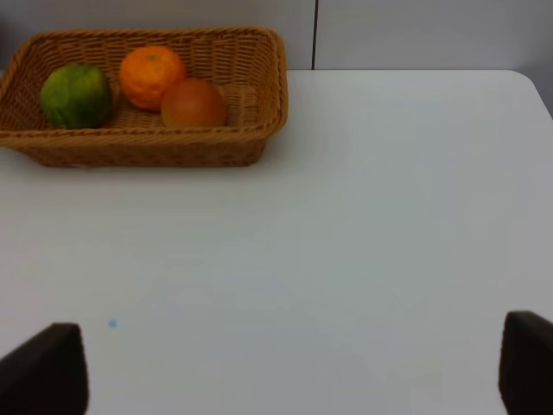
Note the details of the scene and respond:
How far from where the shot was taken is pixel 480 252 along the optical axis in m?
0.46

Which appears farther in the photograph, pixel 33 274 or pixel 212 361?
pixel 33 274

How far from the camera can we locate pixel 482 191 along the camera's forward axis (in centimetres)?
51.4

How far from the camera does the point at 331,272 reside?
1.472ft

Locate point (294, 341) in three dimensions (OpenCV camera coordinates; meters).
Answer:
(0.012, 0.102, 0.406)

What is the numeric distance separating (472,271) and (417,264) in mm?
45

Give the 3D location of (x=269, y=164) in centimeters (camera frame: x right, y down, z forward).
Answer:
(-1.0, -4.5, 54.1)

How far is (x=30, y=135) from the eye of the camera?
0.48m

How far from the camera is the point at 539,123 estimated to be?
58.6cm

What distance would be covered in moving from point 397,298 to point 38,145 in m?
0.34

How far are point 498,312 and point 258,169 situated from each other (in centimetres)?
25.6

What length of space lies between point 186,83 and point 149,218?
0.466 ft

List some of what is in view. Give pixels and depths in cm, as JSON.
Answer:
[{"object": "tan basket", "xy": [259, 104], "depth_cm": 58.5}]

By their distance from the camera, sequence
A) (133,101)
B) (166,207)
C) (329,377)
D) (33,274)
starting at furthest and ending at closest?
(133,101)
(166,207)
(33,274)
(329,377)

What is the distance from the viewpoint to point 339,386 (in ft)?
1.25

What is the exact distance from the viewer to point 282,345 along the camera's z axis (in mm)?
404

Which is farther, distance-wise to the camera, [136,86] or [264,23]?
[264,23]

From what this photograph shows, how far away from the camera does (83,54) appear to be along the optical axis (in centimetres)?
60.1
